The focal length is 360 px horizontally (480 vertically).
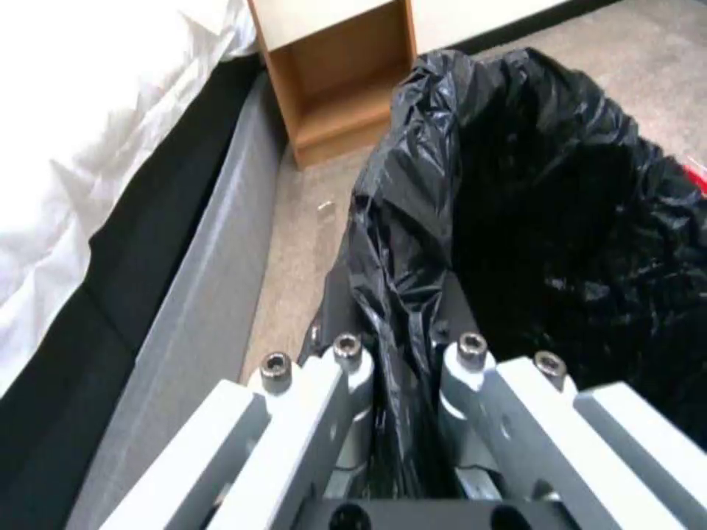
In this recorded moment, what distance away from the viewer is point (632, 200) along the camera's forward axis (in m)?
0.186

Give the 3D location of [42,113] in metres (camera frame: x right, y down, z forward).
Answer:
(-0.310, -0.111, 0.355)

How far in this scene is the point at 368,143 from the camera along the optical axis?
108.8cm

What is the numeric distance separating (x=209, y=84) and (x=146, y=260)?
429mm

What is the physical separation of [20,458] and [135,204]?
290mm

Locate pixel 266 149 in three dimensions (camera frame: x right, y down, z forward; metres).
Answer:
(-0.248, -0.245, 1.036)

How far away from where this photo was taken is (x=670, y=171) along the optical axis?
7.06 inches

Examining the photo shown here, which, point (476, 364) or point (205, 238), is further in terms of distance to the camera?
point (205, 238)

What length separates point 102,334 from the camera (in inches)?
17.59

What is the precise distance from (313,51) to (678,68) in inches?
40.42

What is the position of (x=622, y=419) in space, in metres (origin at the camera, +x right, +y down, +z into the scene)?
(0.053, 0.023, 0.071)

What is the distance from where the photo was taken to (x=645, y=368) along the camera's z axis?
0.191m

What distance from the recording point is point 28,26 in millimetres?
382

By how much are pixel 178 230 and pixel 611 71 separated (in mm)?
1111

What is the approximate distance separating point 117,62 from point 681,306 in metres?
0.610

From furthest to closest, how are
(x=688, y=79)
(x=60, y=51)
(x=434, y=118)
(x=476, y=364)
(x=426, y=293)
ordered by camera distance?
(x=688, y=79) → (x=60, y=51) → (x=434, y=118) → (x=426, y=293) → (x=476, y=364)

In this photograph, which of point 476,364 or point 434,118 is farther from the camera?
point 434,118

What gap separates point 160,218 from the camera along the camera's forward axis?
586 mm

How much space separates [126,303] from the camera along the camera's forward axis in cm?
49.1

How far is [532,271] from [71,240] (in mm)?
419

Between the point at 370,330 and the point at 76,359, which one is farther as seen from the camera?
the point at 76,359

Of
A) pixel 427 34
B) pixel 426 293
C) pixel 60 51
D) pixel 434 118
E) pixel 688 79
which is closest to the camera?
pixel 426 293

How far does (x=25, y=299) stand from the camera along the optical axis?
1.016 ft
